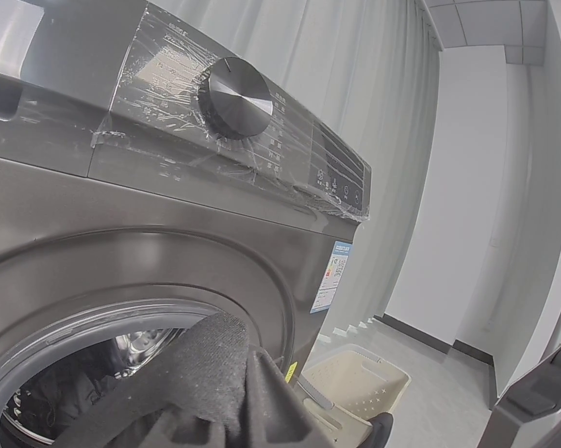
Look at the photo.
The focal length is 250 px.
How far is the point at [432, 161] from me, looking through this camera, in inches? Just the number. 89.2
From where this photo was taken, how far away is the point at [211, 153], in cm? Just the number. 16.6
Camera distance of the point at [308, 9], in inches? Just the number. 33.7
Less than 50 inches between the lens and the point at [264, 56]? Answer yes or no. yes
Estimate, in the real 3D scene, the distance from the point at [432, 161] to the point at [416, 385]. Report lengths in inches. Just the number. 75.6
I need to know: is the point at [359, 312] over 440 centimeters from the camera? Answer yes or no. no
